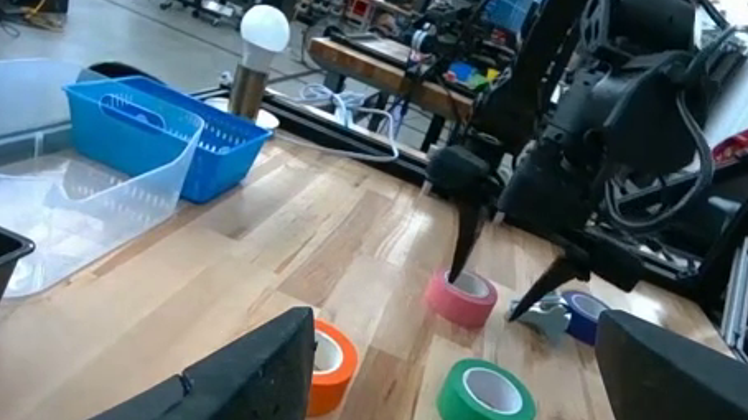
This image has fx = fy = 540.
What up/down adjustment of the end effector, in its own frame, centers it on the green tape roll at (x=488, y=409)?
Down by 15.5 centimetres.

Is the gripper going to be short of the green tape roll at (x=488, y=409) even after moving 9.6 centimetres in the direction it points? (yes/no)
Yes.

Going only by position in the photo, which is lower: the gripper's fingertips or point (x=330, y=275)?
The gripper's fingertips.

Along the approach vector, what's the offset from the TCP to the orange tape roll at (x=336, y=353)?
19.6 centimetres.

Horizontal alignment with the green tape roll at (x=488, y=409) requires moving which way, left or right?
Right.

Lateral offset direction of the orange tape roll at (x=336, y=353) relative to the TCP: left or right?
Left.

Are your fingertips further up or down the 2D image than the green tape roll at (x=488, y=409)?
Up.

